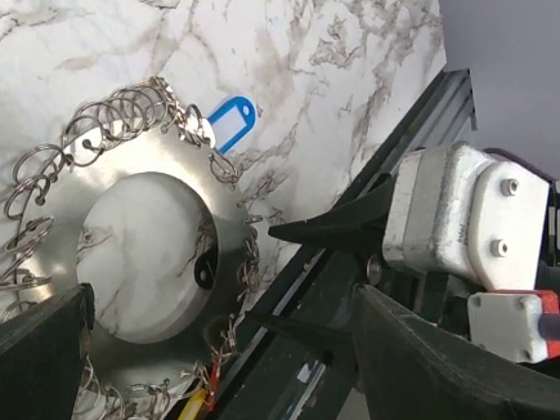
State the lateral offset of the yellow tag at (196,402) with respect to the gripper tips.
Probably 0.021 m left.
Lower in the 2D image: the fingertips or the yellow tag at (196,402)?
The yellow tag at (196,402) is lower in the 2D image.
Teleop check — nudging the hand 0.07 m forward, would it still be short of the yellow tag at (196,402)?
no
